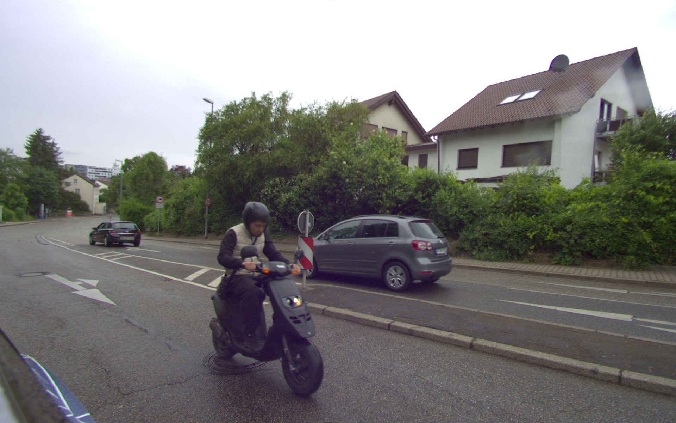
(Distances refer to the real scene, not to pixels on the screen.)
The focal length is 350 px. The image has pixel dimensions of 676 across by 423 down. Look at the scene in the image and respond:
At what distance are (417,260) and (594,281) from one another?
5955 mm

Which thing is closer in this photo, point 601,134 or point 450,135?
point 601,134

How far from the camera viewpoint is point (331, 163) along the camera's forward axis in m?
16.5

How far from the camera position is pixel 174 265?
1135cm

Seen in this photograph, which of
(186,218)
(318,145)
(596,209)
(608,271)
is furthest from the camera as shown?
(186,218)

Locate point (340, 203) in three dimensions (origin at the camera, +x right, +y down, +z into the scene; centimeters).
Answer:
(42, -35, 1780)

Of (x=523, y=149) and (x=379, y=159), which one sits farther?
(x=523, y=149)

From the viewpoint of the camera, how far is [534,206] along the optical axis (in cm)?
1283

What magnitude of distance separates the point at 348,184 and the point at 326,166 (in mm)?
1642

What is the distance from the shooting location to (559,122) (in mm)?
18820

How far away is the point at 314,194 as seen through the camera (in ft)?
62.6

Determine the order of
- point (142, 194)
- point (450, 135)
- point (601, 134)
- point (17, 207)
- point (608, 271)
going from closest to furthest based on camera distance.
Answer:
1. point (608, 271)
2. point (601, 134)
3. point (450, 135)
4. point (142, 194)
5. point (17, 207)

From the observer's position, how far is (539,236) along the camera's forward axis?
472 inches

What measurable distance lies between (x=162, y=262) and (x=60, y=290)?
16.9 ft

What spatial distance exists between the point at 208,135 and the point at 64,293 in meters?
18.7

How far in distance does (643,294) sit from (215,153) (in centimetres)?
2258

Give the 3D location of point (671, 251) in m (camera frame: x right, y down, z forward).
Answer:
(9.63, 1.13, 9.99)

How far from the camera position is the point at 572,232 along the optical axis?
37.6 ft

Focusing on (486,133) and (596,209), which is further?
(486,133)

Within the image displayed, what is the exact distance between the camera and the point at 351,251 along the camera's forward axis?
809 centimetres

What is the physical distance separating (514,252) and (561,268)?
1859 millimetres

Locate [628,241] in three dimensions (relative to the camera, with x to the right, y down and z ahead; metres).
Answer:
(8.90, 0.91, 10.57)

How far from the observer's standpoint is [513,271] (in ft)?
35.8
